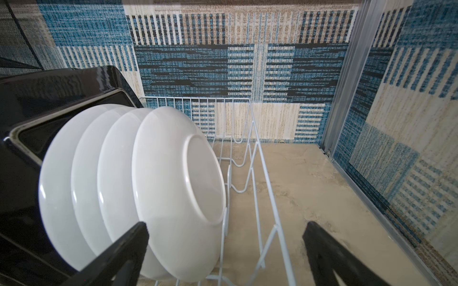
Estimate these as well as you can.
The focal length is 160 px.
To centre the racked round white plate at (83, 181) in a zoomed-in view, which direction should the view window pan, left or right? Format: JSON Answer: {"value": "left"}
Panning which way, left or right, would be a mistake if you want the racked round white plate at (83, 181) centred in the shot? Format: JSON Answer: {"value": "right"}
